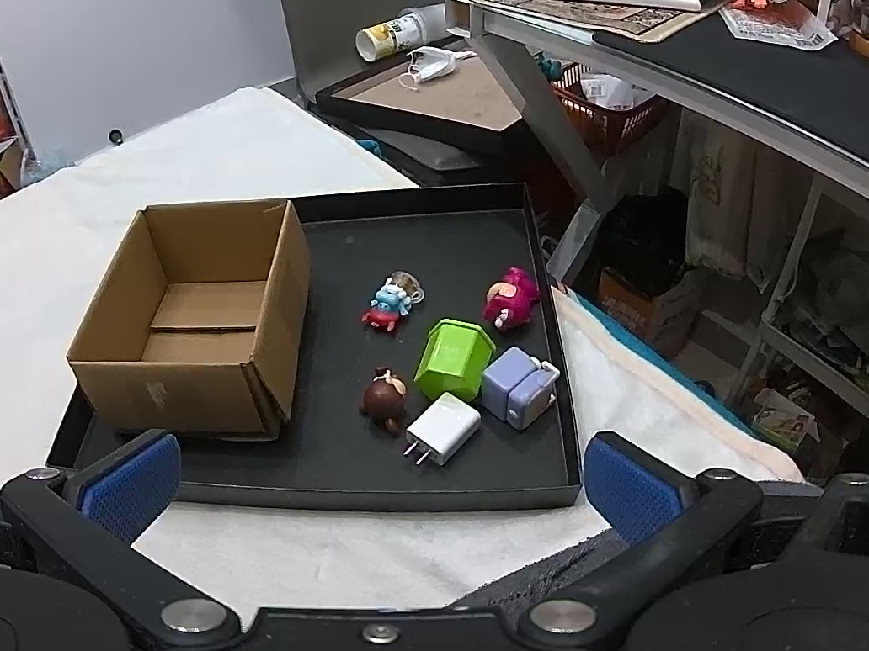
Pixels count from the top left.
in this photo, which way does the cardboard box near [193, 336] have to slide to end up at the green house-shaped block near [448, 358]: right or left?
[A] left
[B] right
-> B
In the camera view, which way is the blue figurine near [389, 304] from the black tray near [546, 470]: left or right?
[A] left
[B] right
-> A
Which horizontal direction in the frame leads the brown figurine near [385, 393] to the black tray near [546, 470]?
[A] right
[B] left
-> A
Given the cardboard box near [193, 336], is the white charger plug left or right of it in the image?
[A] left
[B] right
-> B
